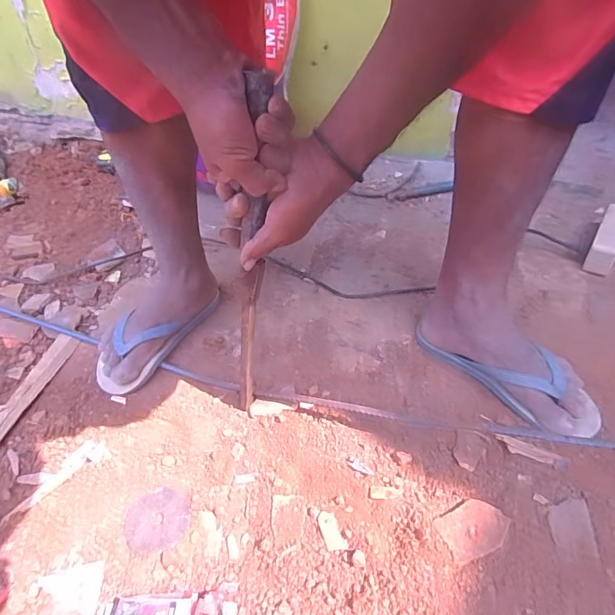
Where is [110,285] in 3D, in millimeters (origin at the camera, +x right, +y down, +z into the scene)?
(-399, -43, 860)

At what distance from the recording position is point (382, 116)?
376mm

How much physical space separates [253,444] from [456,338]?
0.318 meters

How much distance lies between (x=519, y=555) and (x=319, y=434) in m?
0.257

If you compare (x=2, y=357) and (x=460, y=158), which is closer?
(x=460, y=158)

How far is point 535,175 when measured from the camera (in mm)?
508

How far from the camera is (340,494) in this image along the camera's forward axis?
1.673 feet

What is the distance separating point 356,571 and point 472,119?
1.647 ft

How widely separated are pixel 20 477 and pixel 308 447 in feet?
1.256

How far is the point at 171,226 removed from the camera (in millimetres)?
619

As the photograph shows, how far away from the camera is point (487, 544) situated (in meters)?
0.454

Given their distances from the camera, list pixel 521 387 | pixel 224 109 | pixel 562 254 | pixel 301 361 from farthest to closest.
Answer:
pixel 562 254, pixel 301 361, pixel 521 387, pixel 224 109

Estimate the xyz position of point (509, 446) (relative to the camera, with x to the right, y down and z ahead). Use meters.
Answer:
(0.254, 0.177, 0.551)

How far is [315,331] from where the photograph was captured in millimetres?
730

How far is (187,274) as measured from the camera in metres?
0.678

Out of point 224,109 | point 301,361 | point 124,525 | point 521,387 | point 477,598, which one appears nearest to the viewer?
point 224,109

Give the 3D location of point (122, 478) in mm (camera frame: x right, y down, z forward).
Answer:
(-240, 221, 538)

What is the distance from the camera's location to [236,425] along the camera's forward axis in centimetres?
60.0

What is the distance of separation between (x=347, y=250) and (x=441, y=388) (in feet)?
1.211

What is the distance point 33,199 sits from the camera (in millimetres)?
1121

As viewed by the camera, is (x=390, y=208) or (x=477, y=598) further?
(x=390, y=208)

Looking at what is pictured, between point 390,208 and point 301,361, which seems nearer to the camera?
point 301,361

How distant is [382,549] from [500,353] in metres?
0.297
